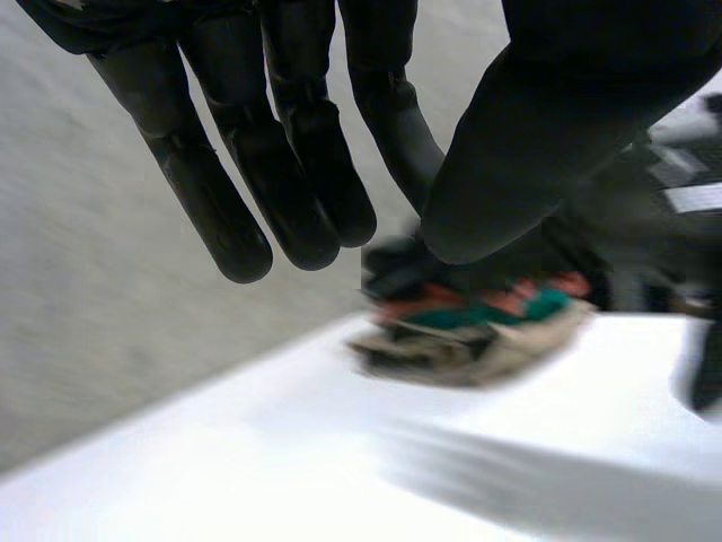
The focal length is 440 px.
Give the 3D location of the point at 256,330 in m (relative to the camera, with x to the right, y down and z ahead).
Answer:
(-0.179, 0.094, 0.754)

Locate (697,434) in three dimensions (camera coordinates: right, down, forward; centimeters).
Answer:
(25.3, 12.0, 33.1)

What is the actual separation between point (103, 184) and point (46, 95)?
12.0 centimetres

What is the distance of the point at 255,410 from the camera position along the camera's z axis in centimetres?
54.4

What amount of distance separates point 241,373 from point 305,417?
0.25m

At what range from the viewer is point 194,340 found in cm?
67.2

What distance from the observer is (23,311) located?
1.703 feet

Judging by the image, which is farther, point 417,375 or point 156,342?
point 156,342

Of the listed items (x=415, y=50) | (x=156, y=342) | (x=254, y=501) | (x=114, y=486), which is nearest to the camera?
(x=254, y=501)

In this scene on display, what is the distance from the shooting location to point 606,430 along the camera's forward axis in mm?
358

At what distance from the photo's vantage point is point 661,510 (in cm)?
26.8

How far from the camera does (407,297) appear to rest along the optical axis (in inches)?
22.07

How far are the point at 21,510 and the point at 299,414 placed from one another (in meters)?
0.28

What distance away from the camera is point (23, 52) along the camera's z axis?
0.53 m

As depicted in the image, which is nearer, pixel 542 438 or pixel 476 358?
pixel 542 438

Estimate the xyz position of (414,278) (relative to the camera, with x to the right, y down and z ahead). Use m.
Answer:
(0.062, 0.004, 0.522)

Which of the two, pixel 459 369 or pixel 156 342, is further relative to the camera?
pixel 156 342

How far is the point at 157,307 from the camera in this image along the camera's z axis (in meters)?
0.63

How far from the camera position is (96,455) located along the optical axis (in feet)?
1.68

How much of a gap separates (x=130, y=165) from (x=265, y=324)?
12.77 inches

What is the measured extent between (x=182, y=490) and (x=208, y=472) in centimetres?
2.8

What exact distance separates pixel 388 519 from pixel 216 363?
462 mm

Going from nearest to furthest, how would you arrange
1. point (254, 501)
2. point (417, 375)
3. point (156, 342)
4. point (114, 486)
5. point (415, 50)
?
1. point (254, 501)
2. point (114, 486)
3. point (417, 375)
4. point (156, 342)
5. point (415, 50)
